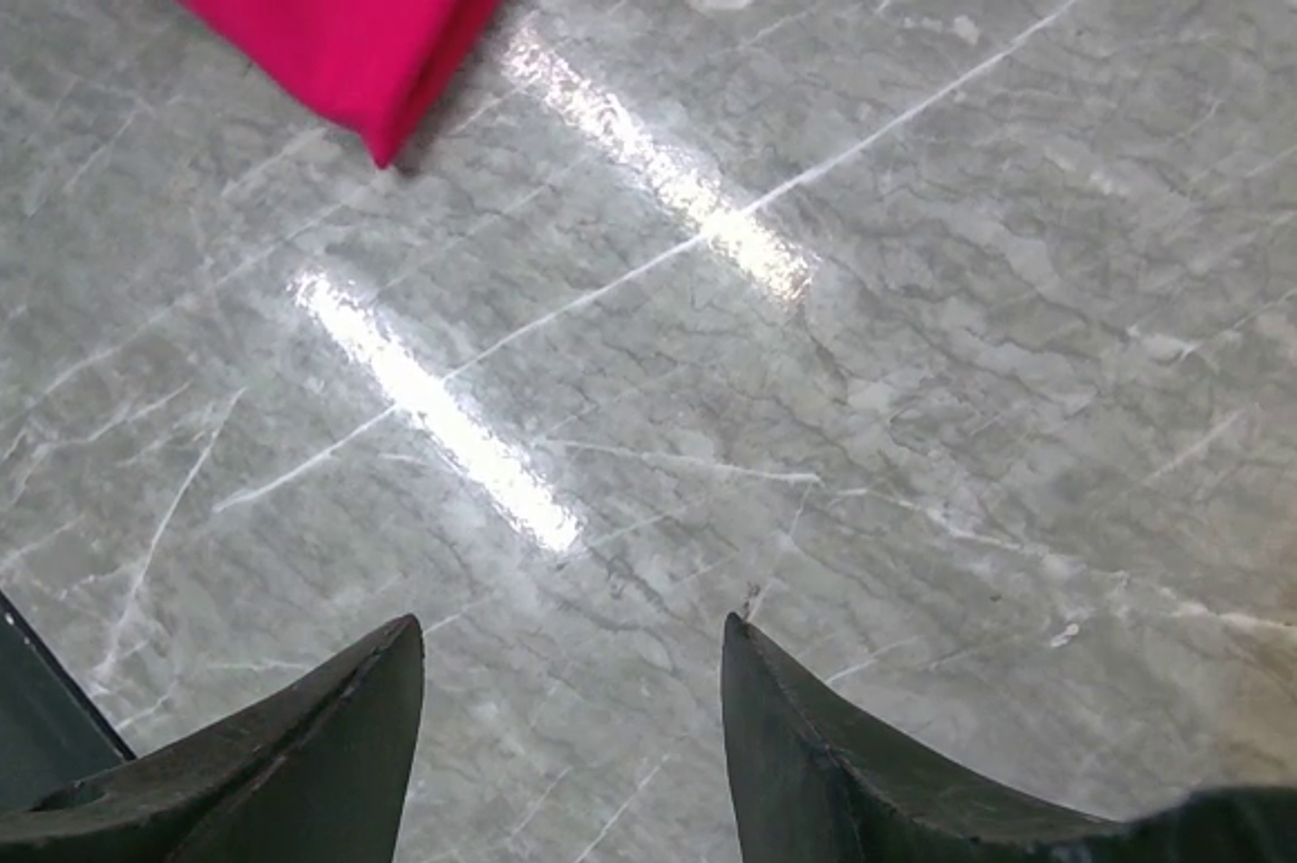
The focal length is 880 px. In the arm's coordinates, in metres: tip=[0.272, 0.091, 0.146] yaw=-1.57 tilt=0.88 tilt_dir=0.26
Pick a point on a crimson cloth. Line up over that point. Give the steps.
Crimson cloth: pixel (365, 61)
Spot straight below the gripper: (717, 574)
Error right in the picture ≈ -0.114 m
Error up in the picture ≈ 0.169 m
Picture right, in the arm's axes = (cos(yaw), sin(yaw)) = (cos(-1.57), sin(-1.57)) = (0.001, -1.000)
Picture up, in the arm's axes = (-sin(yaw), cos(yaw)) = (1.000, 0.001)
Move = error right × picture right + error up × picture up = -0.114 × (0.001, -1.000) + 0.169 × (1.000, 0.001) = (0.169, 0.114) m
New position = tip + move = (0.272, 0.091) + (0.169, 0.114) = (0.441, 0.205) m
Distance to move = √(0.169² + 0.114²) = 0.204 m
Lined up before the move (within 0.02 m)? 0.204 ≥ 0.02, so no
